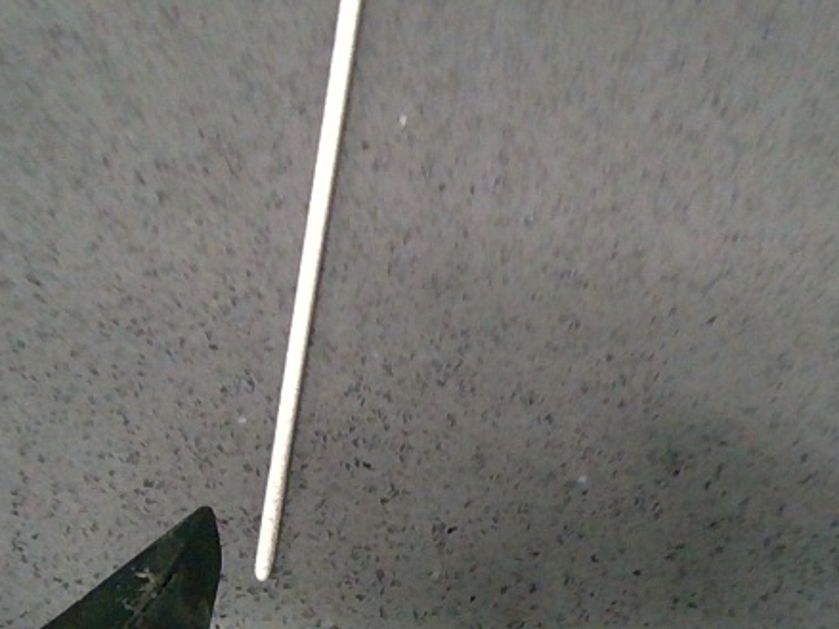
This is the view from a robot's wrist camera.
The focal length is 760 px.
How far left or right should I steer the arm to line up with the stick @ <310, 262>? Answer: From here, 5.4 centimeters to the left.
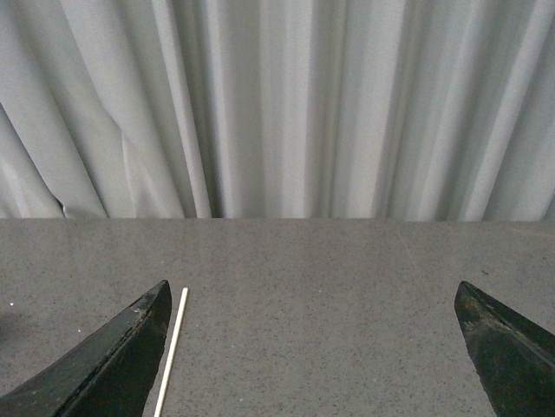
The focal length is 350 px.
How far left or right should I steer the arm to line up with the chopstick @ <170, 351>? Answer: From here, 13.7 centimeters to the left.
